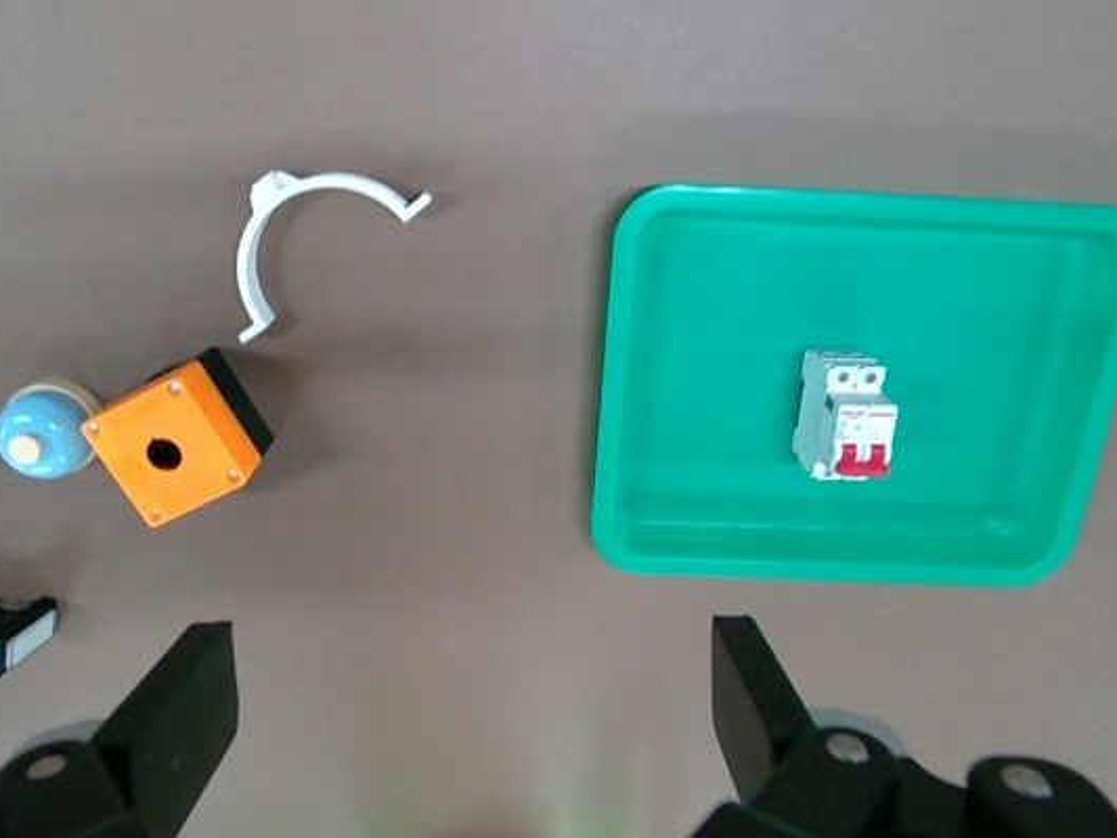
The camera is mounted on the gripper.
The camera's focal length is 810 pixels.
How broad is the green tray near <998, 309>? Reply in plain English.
Maybe 32.6 cm.

